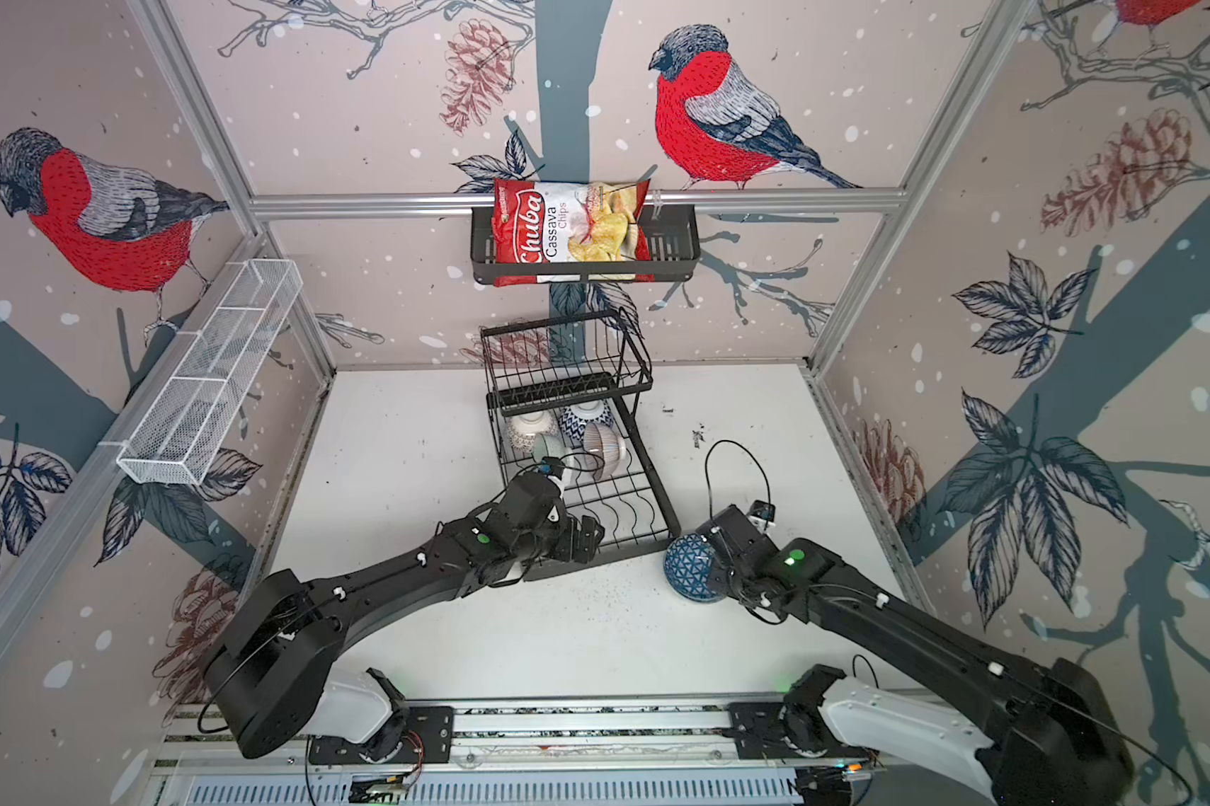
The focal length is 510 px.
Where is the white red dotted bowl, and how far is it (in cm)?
(537, 434), 103.2 cm
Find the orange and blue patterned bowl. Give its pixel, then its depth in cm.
(575, 419), 104.6 cm
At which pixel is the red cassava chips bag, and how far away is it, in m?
(534, 222), 0.890 m
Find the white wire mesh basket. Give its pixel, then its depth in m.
(174, 436), 0.713 m
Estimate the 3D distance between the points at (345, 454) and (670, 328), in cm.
77.7
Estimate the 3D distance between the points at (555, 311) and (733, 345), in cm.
43.9
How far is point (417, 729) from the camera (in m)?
0.75
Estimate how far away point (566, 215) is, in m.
0.88
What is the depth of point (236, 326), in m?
0.87
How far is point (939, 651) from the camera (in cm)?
46.8
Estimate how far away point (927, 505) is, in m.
0.92
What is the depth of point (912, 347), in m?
0.94
